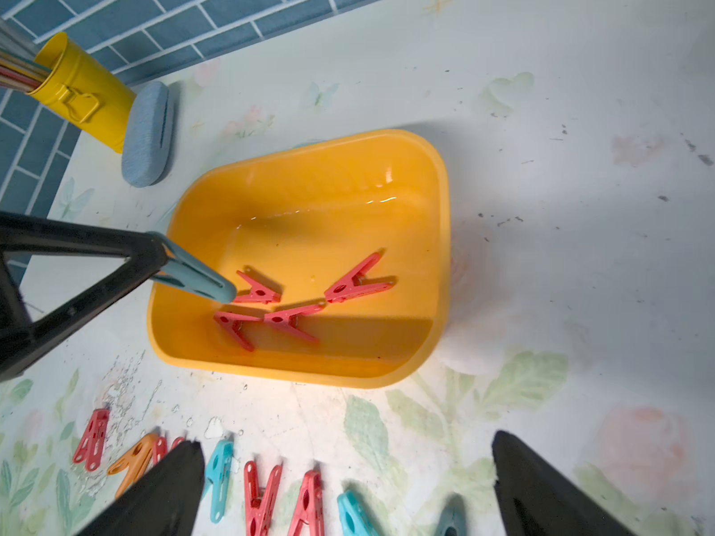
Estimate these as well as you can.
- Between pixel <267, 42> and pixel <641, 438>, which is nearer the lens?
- pixel <641, 438>
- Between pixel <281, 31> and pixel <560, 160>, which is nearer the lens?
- pixel <560, 160>
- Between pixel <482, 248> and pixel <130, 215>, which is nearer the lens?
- pixel <482, 248>
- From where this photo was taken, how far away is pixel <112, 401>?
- 0.322 meters
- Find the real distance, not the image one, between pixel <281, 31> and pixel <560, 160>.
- 0.409 meters
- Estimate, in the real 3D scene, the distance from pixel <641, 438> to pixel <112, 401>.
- 0.467 meters
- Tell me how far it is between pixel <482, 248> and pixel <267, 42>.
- 0.402 meters
